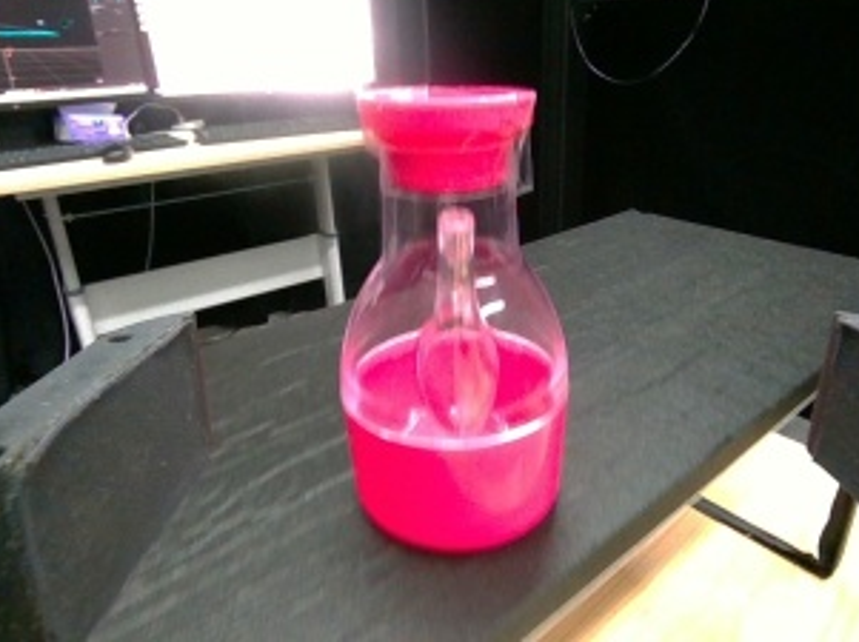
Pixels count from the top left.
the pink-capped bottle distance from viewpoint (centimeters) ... 15.2
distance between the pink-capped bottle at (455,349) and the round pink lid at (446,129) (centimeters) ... 5.2
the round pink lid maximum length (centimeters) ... 3.3
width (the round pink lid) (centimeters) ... 2.2
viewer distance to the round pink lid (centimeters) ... 13.2
